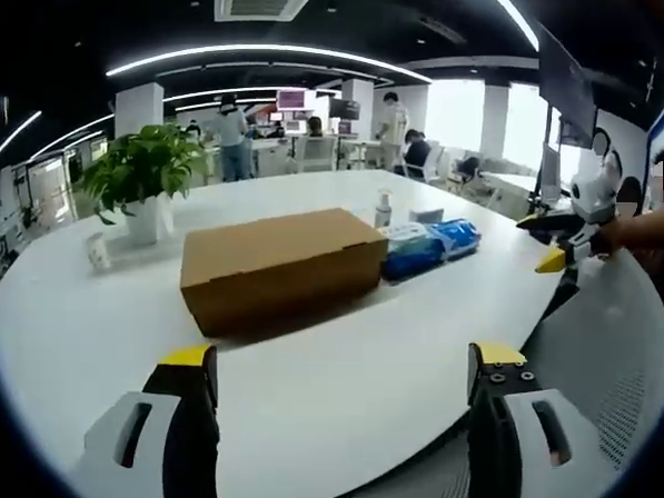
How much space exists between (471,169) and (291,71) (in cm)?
508.2

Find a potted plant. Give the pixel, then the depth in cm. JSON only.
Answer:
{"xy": [142, 179], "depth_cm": 39.6}

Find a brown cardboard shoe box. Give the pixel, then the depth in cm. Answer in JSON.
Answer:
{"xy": [279, 266], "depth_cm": 28.1}

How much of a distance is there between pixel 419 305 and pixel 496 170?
16.639ft

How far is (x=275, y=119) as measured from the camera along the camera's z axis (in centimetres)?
556.1

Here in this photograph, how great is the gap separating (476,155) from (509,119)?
1.23 metres

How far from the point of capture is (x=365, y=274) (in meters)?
0.36

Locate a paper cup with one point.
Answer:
[98, 250]

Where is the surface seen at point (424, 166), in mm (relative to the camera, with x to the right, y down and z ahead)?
(1278, -1152, 2964)

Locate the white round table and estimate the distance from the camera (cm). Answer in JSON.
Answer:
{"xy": [340, 366], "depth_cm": 25.7}

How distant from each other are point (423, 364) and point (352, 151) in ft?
15.25

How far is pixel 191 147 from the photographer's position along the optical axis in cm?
51.5

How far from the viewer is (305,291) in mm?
321

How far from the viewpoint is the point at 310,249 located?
1.035ft

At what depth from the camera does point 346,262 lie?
33.0 centimetres

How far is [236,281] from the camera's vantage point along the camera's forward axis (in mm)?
262

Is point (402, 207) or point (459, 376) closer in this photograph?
point (459, 376)

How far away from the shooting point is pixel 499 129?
143.51 inches

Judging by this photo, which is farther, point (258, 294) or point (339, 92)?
point (339, 92)

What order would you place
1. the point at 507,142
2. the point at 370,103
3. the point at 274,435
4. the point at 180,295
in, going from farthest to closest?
the point at 370,103
the point at 507,142
the point at 180,295
the point at 274,435

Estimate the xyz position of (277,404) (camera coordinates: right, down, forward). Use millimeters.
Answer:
(-60, 166, 208)
